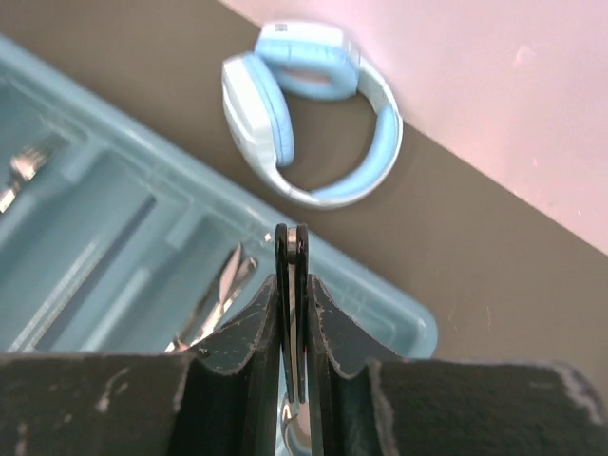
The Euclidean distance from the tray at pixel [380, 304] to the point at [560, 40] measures 26 centimetres.
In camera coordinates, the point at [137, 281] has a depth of 33 centimetres.
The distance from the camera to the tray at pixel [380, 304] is 35 centimetres.
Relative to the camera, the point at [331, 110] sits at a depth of 47 centimetres.
